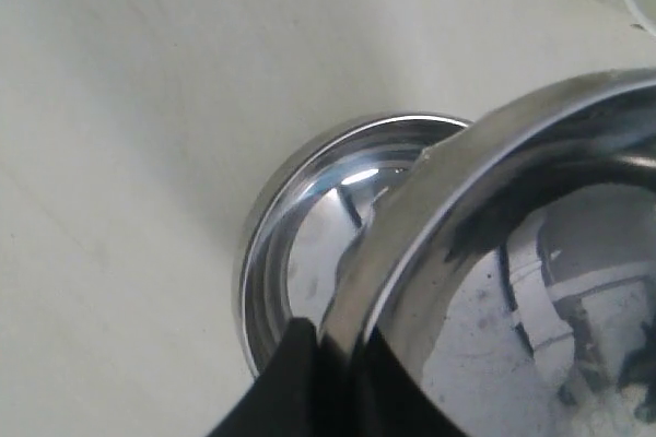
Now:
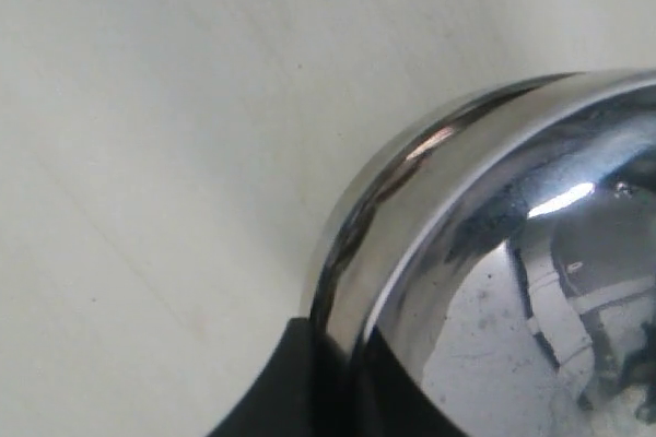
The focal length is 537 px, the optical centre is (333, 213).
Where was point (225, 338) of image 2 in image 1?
[124, 268]
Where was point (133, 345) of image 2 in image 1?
[46, 276]
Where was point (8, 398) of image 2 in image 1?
out of view
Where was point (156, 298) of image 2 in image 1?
[64, 238]
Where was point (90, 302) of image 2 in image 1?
[7, 242]
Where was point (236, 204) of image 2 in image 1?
[127, 162]
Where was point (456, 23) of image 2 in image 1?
[301, 17]
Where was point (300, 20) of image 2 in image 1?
[172, 13]
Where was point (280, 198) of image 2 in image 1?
[164, 156]
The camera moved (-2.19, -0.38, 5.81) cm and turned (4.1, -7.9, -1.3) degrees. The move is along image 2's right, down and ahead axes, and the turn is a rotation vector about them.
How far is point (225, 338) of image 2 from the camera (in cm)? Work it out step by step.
Match in image 1: (124, 268)
Lens distortion: small
Without the rotation = (124, 268) rotated by (-4.1, 7.9, 1.3) degrees = (202, 300)
Shift in y = 300 - 338 = -38 px
Pixels from centre = 300 - 213 = 87 px
Depth = (focal length * move down - pixels from centre * move ahead) / shift = (537 * (-0.38) - 87 * 5.81) / (-38) = (-204.06 - 505.47) / (-38) = -709.53 / (-38) = 18.7 cm
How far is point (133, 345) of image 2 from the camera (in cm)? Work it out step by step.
Match in image 1: (46, 276)
Lens distortion: small
Without the rotation = (46, 276) rotated by (-4.1, 7.9, 1.3) degrees = (131, 305)
Shift in y = 305 - 345 = -40 px
Pixels from centre = 305 - 213 = 92 px
Depth = (focal length * move down - pixels from centre * move ahead) / shift = (537 * (-0.38) - 92 * 5.81) / (-40) = (-204.06 - 534.52) / (-40) = -738.58 / (-40) = 18.5 cm
